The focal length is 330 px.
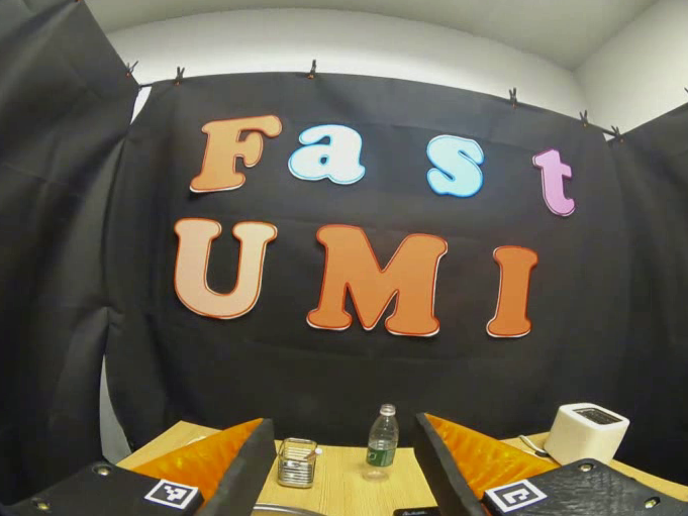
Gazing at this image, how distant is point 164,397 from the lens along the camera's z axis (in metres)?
0.854

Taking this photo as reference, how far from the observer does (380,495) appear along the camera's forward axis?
0.468 m

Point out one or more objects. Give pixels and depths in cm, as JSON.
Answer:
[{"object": "table", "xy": [344, 497], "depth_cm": 45.9}]

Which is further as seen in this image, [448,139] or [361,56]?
[361,56]

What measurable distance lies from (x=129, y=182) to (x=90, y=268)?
345mm

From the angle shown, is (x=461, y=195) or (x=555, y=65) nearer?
(x=461, y=195)

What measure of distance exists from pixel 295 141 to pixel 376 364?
75.5 centimetres

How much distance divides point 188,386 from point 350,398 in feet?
1.637

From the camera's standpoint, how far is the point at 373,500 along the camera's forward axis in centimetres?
45.0

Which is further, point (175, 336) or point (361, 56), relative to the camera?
point (361, 56)

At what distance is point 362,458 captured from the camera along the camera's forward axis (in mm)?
627

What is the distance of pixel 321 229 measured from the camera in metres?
0.855

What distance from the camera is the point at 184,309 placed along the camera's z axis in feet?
2.790

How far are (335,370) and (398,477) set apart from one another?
0.377 m

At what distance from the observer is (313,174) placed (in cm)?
88.7

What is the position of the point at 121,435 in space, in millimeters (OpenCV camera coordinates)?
(-742, 672, 727)

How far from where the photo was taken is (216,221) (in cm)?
87.5

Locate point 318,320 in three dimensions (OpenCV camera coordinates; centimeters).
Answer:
(-6.8, 19.1, 85.0)
